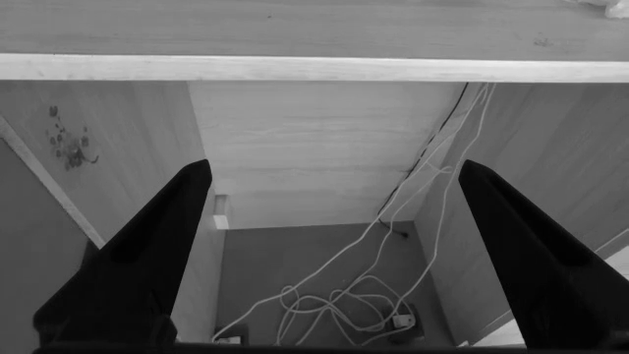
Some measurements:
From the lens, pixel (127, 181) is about 17.6 inches away.
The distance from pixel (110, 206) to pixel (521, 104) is 31.1 inches.
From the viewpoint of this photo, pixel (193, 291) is 29.7 inches away.
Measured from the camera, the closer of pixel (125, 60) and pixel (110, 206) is pixel (125, 60).
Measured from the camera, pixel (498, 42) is 9.7 inches away.
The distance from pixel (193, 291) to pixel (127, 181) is 15.6 inches.
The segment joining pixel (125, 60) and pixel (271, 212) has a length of 36.9 inches.
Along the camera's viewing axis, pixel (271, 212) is 44.2 inches out.
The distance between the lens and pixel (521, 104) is 27.9 inches.
